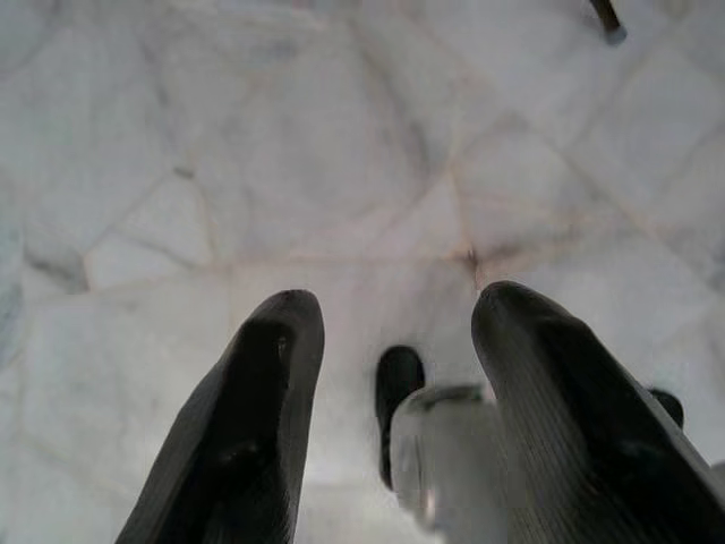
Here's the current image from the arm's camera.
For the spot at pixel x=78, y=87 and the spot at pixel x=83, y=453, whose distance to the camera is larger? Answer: the spot at pixel x=78, y=87
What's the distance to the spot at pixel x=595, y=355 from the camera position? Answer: 0.068 m
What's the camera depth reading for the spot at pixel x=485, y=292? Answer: 0.105 m
